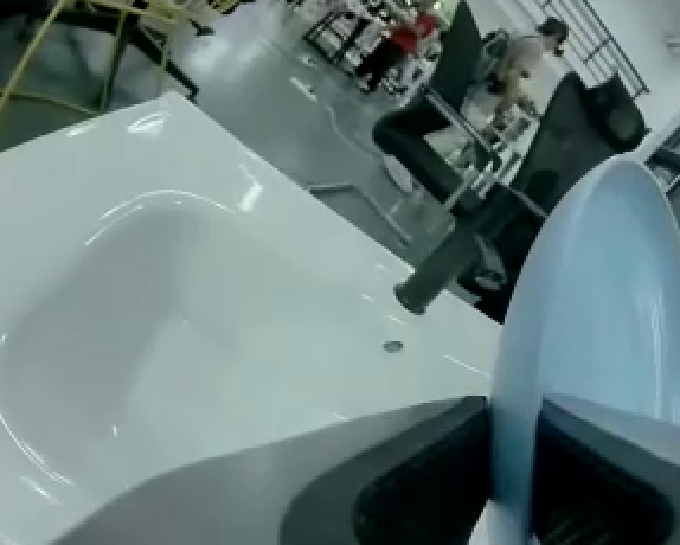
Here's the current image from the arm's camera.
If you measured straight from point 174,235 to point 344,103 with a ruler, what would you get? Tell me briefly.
The Euclidean distance from point 174,235 to point 344,103 measures 286.6 cm.

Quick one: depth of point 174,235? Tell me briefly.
The camera depth at point 174,235 is 30.8 cm.

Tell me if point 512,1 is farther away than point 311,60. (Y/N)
Y

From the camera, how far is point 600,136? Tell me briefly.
The photo places point 600,136 at a depth of 87.6 cm.

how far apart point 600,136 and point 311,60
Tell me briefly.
The distance from point 600,136 to point 311,60 is 299.7 cm.

